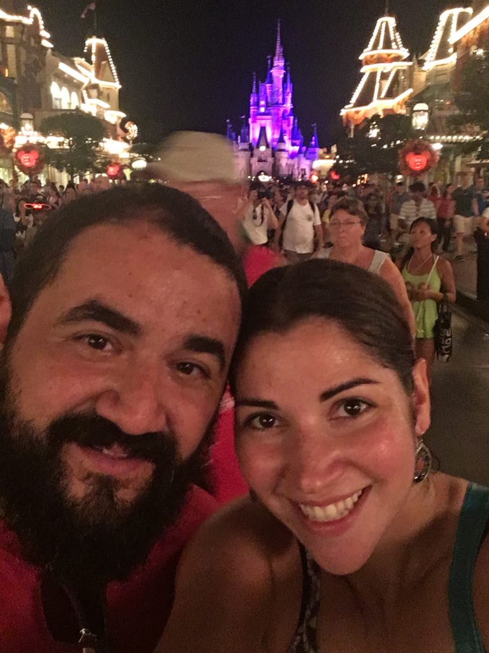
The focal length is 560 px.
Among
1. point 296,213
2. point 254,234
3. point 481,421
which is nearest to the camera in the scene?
point 254,234

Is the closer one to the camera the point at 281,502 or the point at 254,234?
the point at 281,502

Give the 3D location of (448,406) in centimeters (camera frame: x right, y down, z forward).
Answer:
(220, 86, 607)

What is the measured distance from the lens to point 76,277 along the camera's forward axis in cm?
161

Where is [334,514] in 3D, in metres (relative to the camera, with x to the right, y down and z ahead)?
(0.24, 0.50, 1.50)

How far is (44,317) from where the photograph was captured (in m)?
1.62

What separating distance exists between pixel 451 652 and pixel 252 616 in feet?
1.70

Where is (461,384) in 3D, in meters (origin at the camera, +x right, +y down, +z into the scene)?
(2.59, 0.69, 6.72)

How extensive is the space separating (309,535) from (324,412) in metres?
0.34

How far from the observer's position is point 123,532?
5.12 feet

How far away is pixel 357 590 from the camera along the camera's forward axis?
1.58 meters

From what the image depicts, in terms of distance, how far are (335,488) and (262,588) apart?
15.1 inches

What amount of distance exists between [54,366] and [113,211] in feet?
1.61

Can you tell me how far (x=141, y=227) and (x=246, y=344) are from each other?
464mm

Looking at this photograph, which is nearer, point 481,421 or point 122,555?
point 122,555

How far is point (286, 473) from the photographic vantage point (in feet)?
4.97

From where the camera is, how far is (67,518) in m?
1.50

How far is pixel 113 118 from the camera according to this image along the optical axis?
6350 cm

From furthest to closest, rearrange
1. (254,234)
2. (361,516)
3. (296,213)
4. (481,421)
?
(296,213) > (481,421) > (254,234) > (361,516)

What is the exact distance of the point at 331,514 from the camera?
1.50 metres

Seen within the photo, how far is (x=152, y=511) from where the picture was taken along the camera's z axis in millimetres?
1619

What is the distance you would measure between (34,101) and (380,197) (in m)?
36.6
